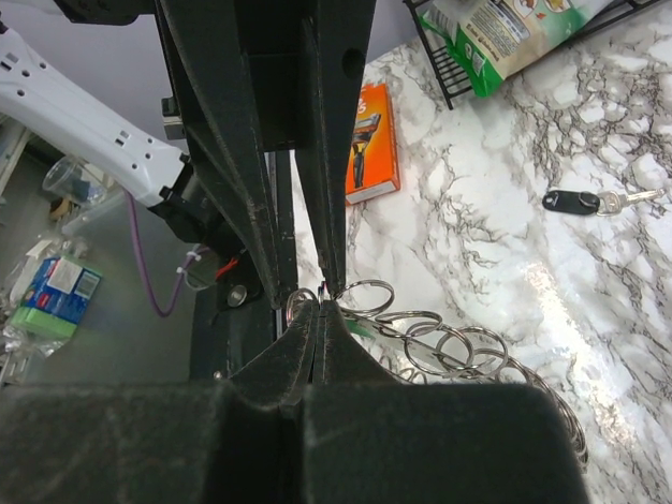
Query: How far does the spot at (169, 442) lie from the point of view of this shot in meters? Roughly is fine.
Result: 0.03 m
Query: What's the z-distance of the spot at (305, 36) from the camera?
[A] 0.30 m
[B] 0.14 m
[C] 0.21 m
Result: B
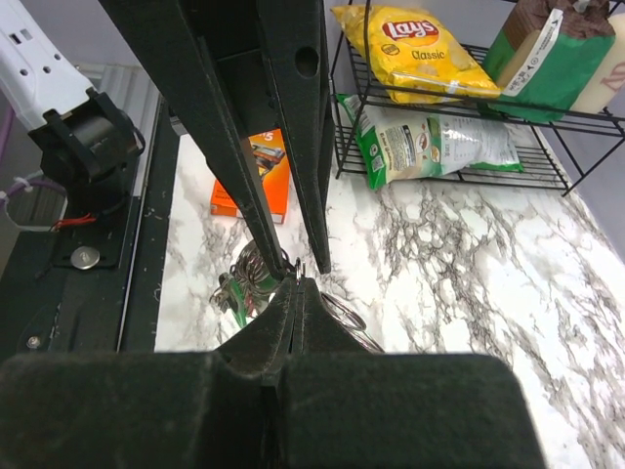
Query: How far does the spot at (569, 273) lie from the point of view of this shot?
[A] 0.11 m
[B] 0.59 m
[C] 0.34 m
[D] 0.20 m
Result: B
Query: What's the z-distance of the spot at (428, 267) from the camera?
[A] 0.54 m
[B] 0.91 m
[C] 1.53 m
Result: A
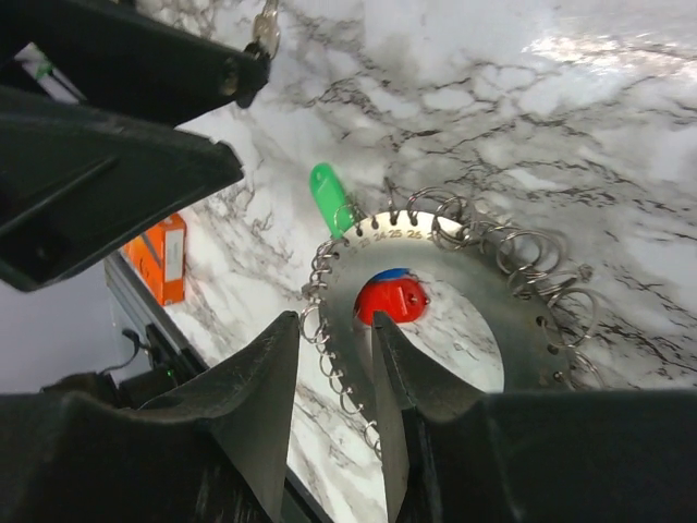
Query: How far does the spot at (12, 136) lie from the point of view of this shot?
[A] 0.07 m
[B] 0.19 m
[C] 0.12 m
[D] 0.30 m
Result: C
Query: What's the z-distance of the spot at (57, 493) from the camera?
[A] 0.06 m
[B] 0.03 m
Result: B
